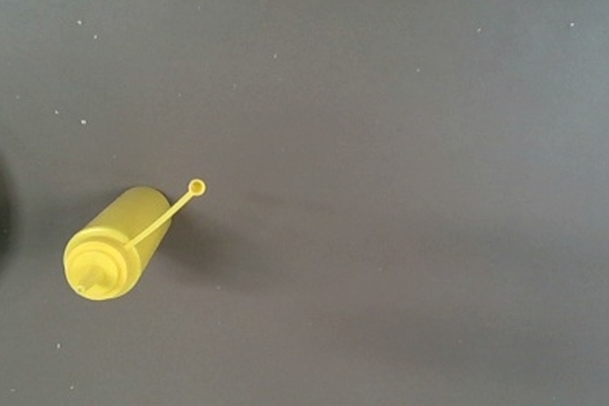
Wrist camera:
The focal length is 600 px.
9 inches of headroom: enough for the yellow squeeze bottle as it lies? Yes
